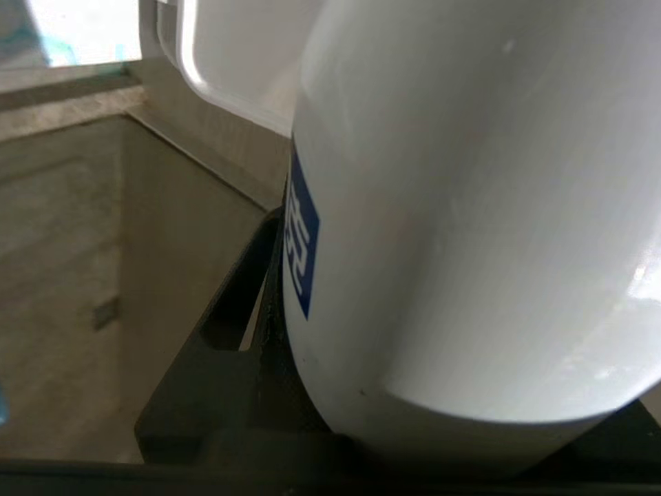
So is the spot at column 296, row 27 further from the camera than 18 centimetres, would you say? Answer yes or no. Yes
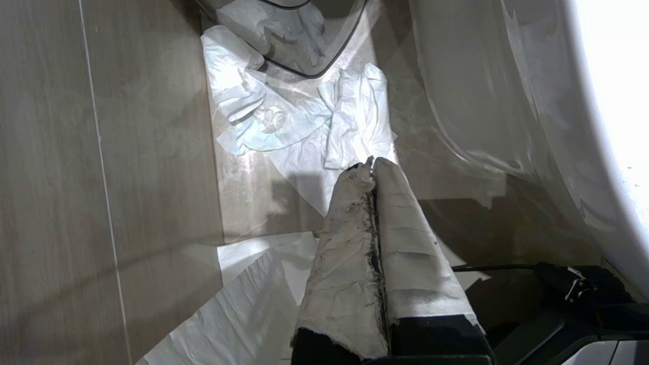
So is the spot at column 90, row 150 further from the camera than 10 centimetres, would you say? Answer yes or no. Yes
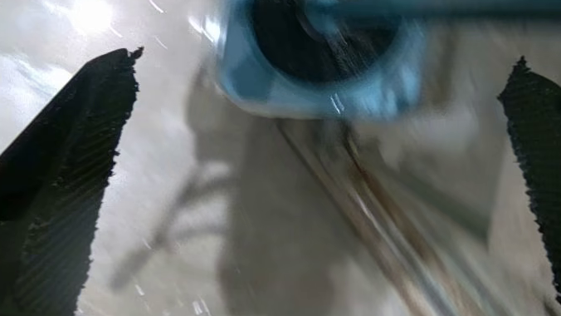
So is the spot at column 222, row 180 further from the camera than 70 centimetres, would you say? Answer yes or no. No
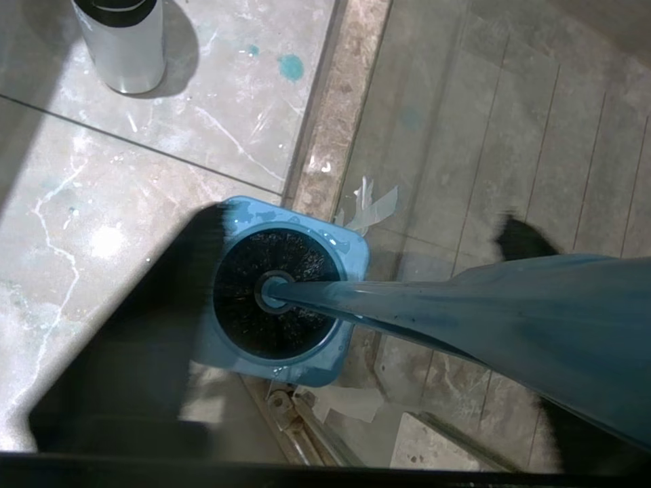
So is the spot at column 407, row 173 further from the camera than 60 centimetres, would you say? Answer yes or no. No
